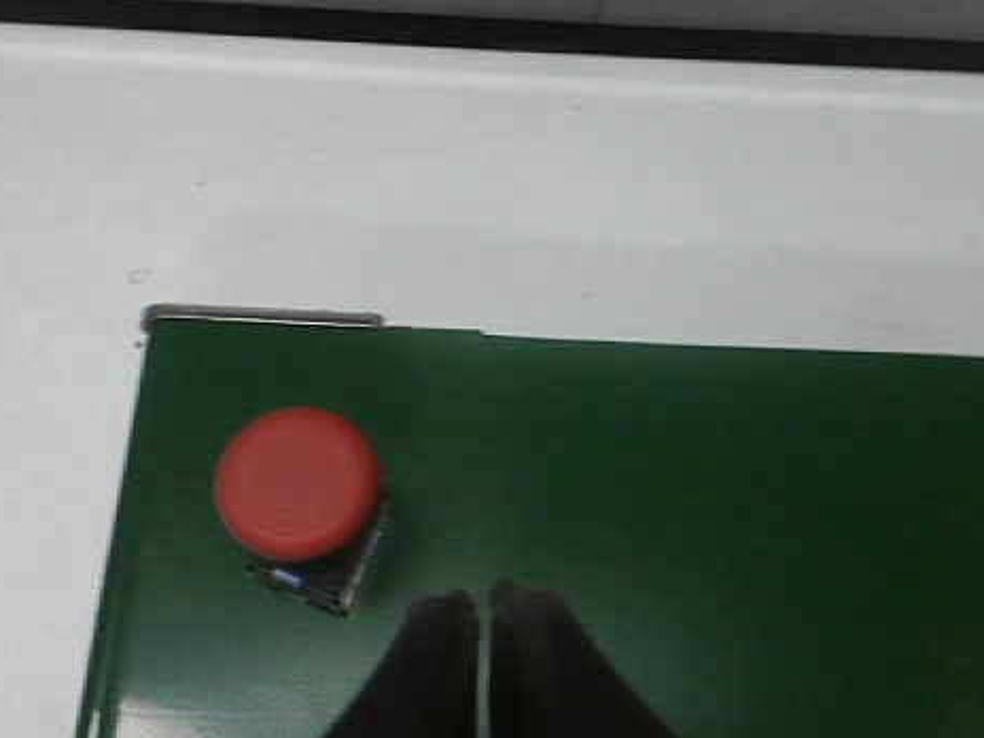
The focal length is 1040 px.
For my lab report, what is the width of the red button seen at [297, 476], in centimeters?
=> 3.9 cm
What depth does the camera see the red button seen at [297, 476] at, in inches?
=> 9.9 in
